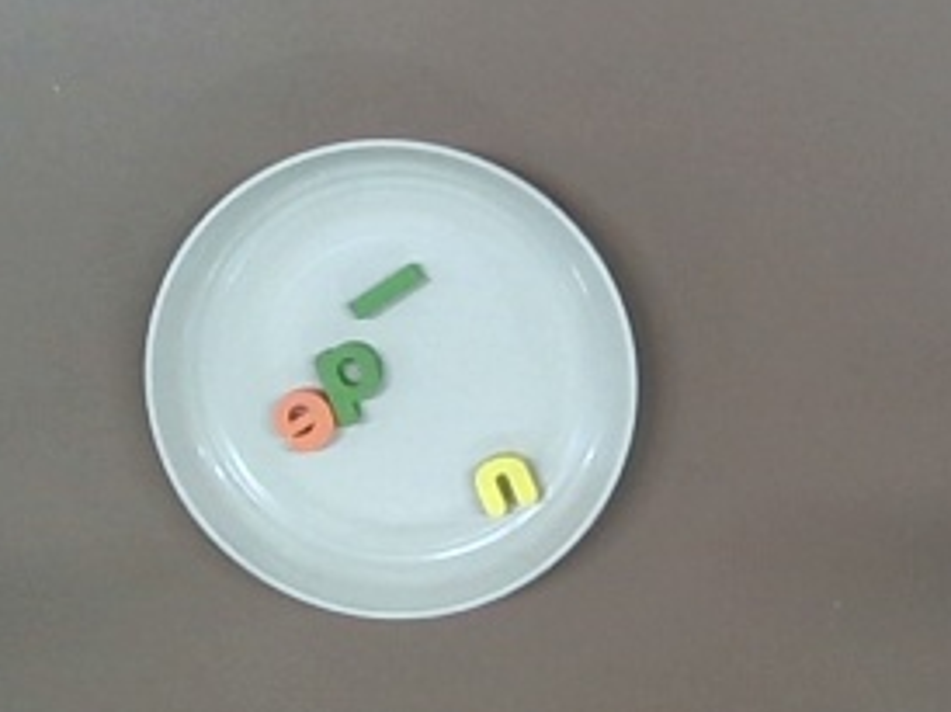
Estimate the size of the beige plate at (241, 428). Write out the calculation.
Real size ≈ 19.9 cm
Edge pixels: (217, 205), (566, 554)
Size in pixels = √((566 - 217)² + (554 - 205)²) = 494 px
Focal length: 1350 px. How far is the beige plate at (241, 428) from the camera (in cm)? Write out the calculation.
Distance from the camera = focal length · real size / size in pixels = 1350 · 19.9 / 494 = 54.4 cm
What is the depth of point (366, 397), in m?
0.560
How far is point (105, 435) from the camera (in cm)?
57.4
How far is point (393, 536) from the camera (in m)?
0.574
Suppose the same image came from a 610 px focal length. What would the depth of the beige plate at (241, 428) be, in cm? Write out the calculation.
Distance from the camera = focal length · real size / size in pixels = 610 · 19.9 / 494 = 24.6 cm
